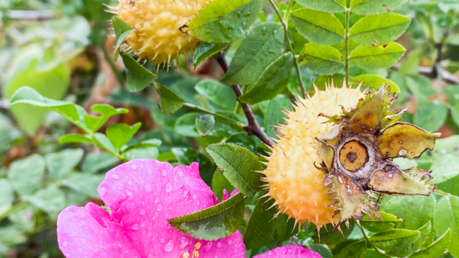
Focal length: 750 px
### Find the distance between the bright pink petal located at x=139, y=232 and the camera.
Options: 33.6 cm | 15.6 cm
15.6 cm

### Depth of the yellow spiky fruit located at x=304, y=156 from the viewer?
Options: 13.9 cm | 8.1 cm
13.9 cm

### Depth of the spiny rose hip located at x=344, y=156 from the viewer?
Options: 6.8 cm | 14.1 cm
14.1 cm

